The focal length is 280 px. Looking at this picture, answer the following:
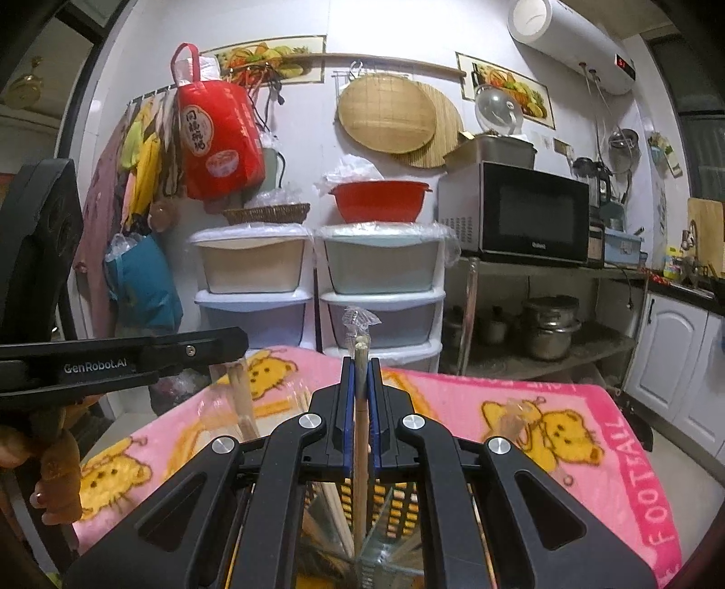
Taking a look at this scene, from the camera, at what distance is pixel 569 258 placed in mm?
657

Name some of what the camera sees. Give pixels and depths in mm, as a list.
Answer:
- utensil basket (385, 503): 160 mm

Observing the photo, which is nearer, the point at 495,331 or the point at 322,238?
the point at 322,238

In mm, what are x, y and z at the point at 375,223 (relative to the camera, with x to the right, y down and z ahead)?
(39, -182, 664)

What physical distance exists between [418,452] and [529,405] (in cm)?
46.4

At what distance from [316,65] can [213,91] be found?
0.48 m

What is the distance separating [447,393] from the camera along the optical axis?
471 millimetres

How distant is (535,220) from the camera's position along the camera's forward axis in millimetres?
654

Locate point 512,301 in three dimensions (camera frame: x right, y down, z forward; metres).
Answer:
(0.690, 0.017, 1.123)

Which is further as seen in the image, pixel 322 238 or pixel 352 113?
pixel 352 113

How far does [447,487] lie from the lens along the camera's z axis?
51mm

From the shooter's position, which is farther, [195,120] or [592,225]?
[592,225]

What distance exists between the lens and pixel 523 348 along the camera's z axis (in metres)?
0.92

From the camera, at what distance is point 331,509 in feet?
0.55

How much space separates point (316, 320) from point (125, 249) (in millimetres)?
689

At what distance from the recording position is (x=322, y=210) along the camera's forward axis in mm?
935

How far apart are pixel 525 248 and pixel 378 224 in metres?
0.42

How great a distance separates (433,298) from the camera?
71.2 centimetres
